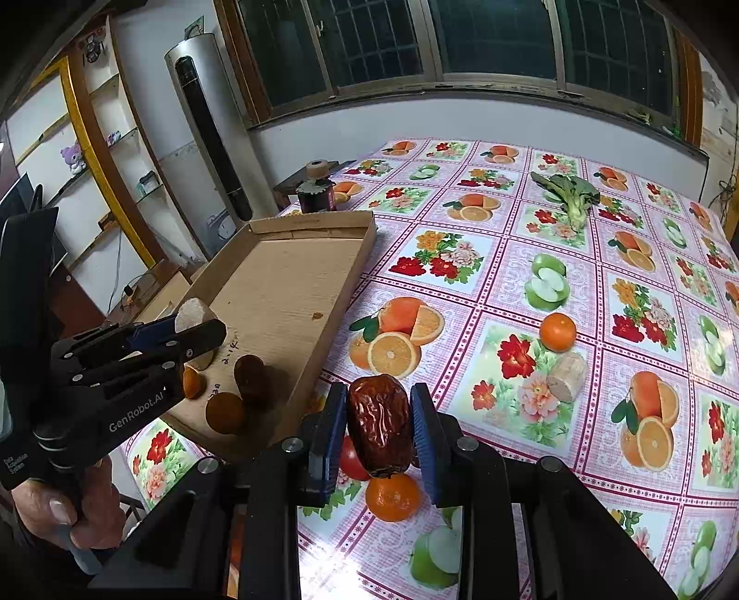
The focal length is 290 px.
Which is nearer to the camera, would you say: the surface at column 288, row 261 or the surface at column 254, row 204? Tell me briefly.
The surface at column 288, row 261 is closest.

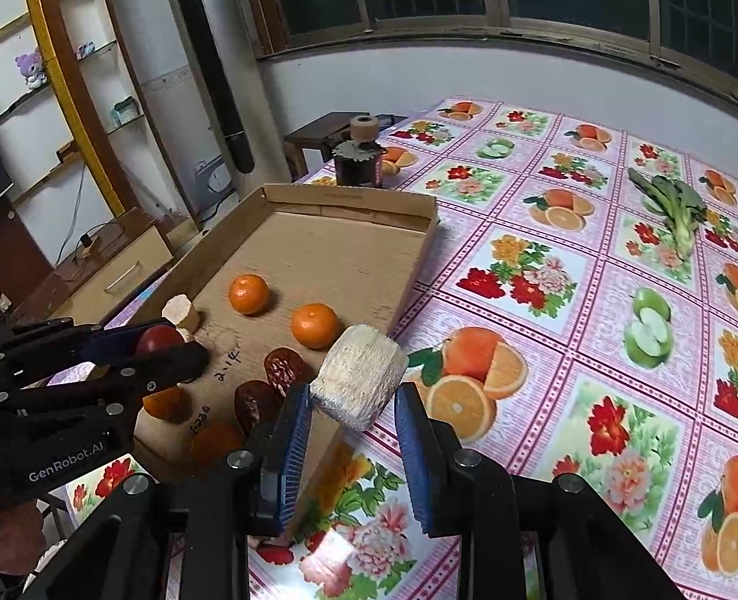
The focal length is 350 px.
Which is nearer to the camera, would you say: the surface at column 388, row 310 or the surface at column 70, row 190? Tell me briefly.
The surface at column 388, row 310 is closest.

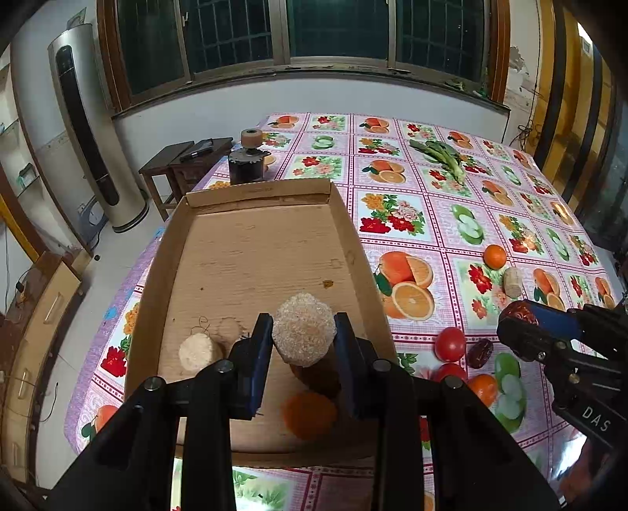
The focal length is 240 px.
Which is nearer to the camera, would you say: the surface at column 473, row 85 or the surface at column 137, row 87? Tell me briefly.
The surface at column 473, row 85 is closest.

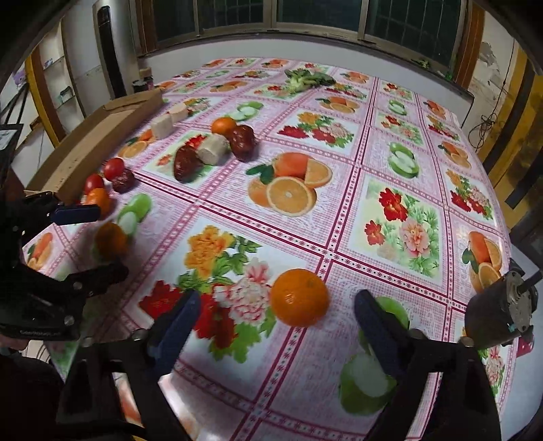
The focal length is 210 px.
Which is nearer to the camera, would you say: the surface at column 310, row 339 or the surface at column 314, row 206? Tell me briefly.
The surface at column 310, row 339 is closest.

